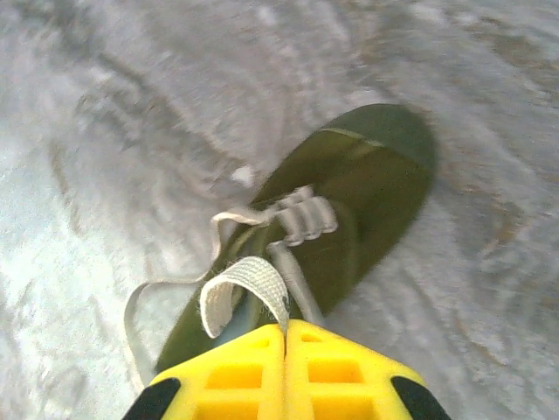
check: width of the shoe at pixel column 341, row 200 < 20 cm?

Yes

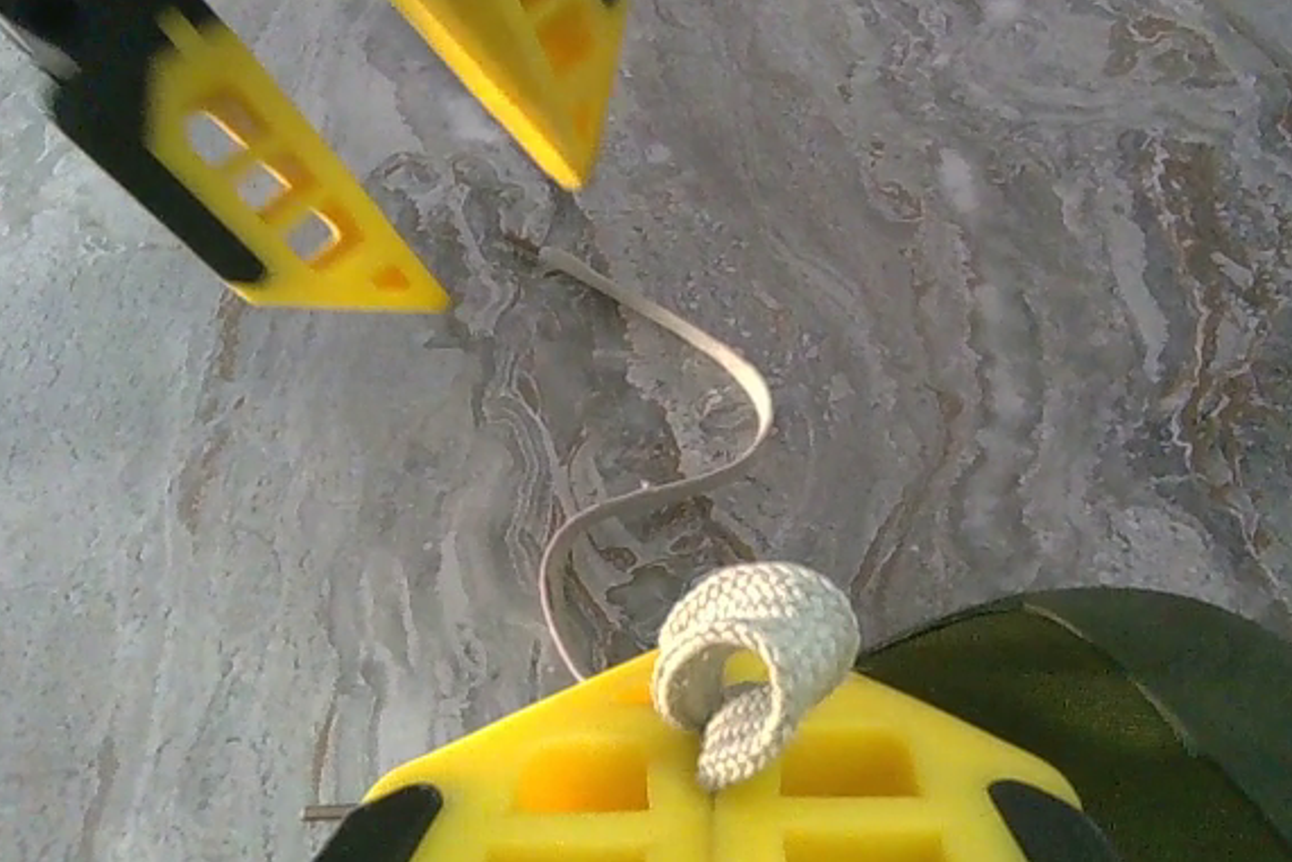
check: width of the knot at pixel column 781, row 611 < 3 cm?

Yes

